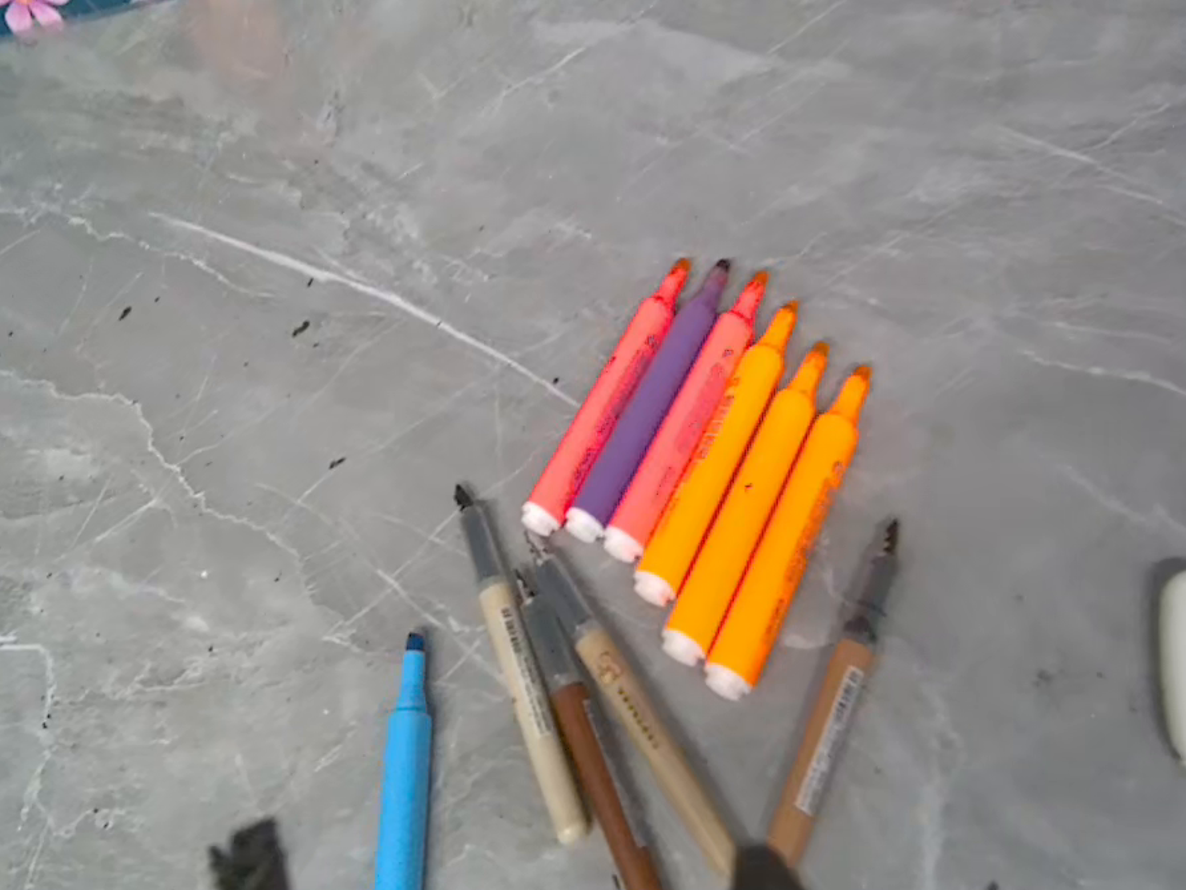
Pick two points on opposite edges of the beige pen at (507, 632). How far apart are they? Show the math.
Physical size ≈ 12.2 cm
Edges: (461, 485), (573, 841)
Apparent size = sqrt((573 - 461)^2 + (841 - 485)^2) = 373 px
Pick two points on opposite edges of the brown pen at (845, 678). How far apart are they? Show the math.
Physical size ≈ 10.2 cm
Edges: (779, 856), (899, 533)
Apparent size = sqrt((899 - 779)^2 + (856 - 533)^2) = 345 px
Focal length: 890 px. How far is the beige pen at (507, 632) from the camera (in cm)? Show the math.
Depth = focal length * physical size / apparent size = 890 * 12.2 / 373 = 29.1 cm
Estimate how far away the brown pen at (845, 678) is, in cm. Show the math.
Depth = focal length * physical size / apparent size = 890 * 10.2 / 345 = 26.3 cm
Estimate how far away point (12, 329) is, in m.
0.450
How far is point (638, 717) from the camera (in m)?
0.285
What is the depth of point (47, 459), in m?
0.403
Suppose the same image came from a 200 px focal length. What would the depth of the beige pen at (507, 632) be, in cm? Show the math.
Depth = focal length * physical size / apparent size = 200 * 12.2 / 373 = 6.5 cm
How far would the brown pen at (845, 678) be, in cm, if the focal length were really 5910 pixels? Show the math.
Depth = focal length * physical size / apparent size = 5910 * 10.2 / 345 = 174.7 cm
